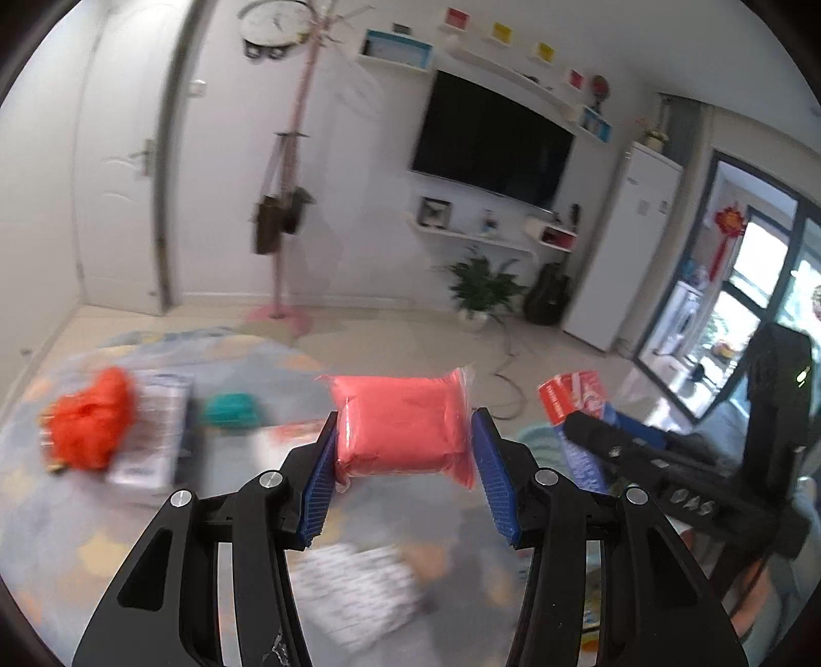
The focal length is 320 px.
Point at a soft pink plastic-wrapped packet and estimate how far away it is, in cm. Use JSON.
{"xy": [402, 424], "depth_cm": 10.8}
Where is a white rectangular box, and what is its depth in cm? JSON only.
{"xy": [155, 436], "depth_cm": 18.8}
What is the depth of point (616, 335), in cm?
208.2
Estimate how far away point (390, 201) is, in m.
1.598
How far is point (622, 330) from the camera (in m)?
2.199
